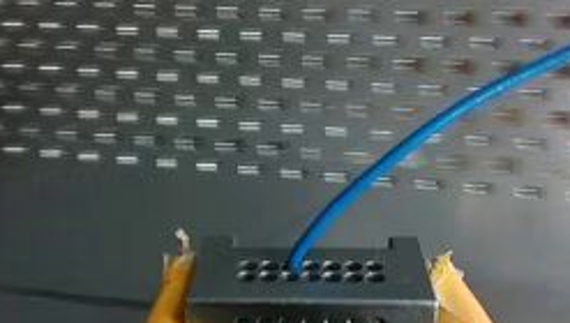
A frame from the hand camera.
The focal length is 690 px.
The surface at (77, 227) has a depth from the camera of 0.337 m.
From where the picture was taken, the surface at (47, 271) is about 0.342 m away.
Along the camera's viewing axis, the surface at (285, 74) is 0.309 m out.
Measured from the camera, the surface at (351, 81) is 0.302 m away.
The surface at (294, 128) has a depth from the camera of 0.309 m.
